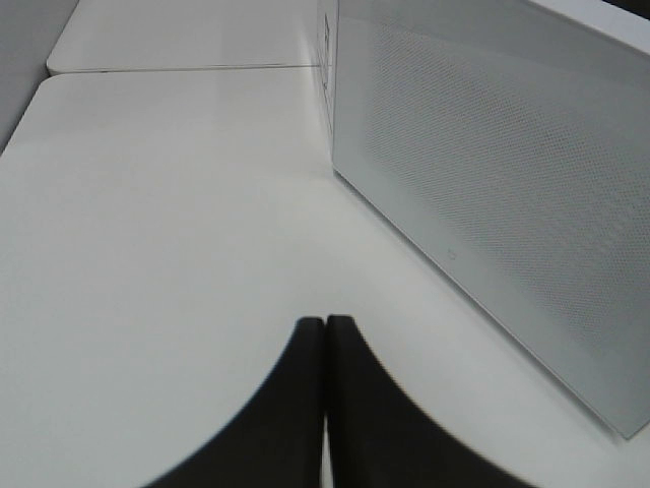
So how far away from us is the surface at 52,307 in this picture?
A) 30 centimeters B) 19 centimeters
A
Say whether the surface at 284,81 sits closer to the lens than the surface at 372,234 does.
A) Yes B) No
B
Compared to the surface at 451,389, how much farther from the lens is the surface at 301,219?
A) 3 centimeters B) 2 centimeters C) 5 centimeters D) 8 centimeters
D
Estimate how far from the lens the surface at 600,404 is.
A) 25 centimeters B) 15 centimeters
A
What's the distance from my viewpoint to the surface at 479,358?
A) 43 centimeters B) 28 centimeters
B
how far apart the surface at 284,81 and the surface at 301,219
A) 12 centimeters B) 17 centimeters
B
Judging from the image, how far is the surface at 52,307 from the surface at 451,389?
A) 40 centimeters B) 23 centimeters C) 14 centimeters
B
